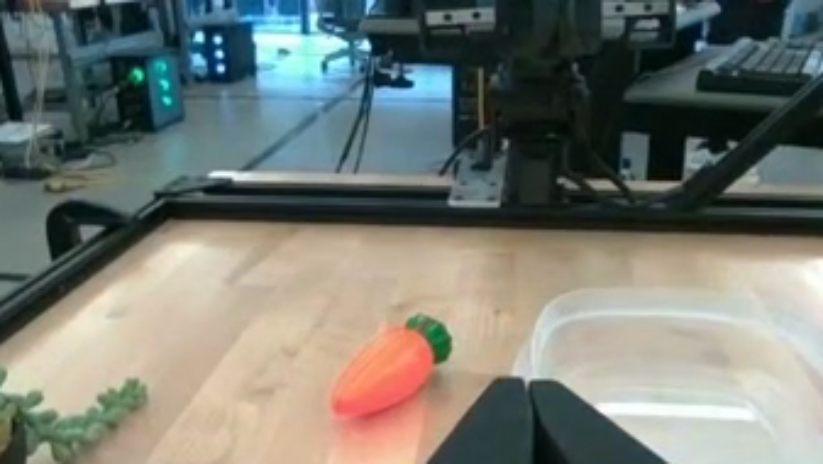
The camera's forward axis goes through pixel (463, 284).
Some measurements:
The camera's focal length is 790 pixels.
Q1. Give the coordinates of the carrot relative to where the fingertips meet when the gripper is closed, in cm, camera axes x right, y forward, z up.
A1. (-5.4, 33.8, -3.4)

